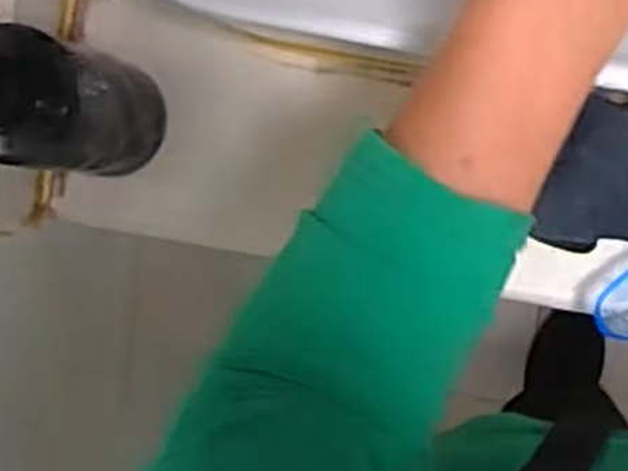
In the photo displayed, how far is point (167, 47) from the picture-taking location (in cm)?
63.9

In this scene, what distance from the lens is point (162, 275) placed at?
0.85m

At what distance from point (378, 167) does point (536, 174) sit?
2.49 inches

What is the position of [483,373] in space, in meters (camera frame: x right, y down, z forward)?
(0.227, 0.184, 1.337)

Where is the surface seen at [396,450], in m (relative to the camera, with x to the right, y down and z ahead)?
(0.031, 0.082, 0.382)

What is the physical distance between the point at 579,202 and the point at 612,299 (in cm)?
5.9

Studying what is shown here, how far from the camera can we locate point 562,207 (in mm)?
570

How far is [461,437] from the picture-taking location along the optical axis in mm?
539

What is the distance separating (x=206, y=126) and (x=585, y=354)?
78.8 cm

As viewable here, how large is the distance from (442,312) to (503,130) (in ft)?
0.24

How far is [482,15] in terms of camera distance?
1.274 ft

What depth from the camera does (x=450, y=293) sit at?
390 millimetres

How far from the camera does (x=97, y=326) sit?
0.82 meters

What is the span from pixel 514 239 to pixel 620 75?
0.11m

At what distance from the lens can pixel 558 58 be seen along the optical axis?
0.39 metres

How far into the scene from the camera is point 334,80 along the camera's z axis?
63.0cm

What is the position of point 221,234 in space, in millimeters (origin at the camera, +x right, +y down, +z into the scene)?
(-55, 0, 661)
